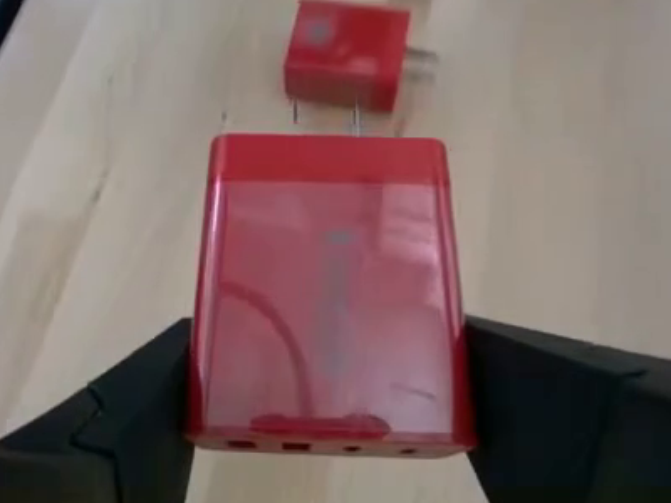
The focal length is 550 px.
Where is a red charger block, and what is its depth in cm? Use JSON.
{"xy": [329, 376], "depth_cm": 8.5}
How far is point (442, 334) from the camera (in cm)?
8.8
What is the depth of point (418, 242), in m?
0.093
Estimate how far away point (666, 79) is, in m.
0.268
